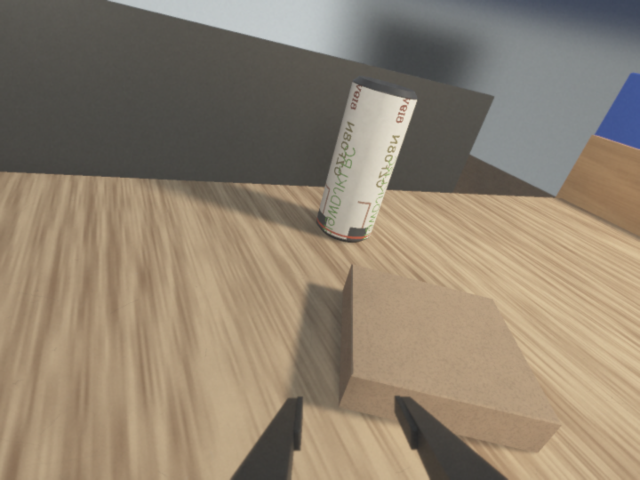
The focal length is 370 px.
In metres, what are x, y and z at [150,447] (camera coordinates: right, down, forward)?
(-0.067, 0.082, 0.148)

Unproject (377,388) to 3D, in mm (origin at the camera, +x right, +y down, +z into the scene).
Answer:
(27, 70, 176)

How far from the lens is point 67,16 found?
460 millimetres

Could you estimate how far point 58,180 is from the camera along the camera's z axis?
31.3 cm

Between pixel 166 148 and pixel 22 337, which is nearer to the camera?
pixel 22 337

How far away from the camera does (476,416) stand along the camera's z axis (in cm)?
18.0

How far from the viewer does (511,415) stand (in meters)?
0.178

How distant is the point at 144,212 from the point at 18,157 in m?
0.359

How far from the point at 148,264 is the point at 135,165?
0.404m

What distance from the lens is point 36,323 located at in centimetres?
18.6

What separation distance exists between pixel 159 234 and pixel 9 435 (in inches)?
6.26

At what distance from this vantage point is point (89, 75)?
19.67 inches

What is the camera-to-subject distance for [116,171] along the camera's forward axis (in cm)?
57.7

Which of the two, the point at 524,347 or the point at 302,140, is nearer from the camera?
the point at 524,347

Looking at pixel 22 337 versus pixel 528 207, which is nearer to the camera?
pixel 22 337

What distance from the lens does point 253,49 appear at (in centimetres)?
57.0

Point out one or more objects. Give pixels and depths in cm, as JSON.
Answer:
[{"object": "can", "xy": [364, 157], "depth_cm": 29.8}, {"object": "box", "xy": [438, 360], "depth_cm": 19.6}]

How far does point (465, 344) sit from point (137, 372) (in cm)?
17.2
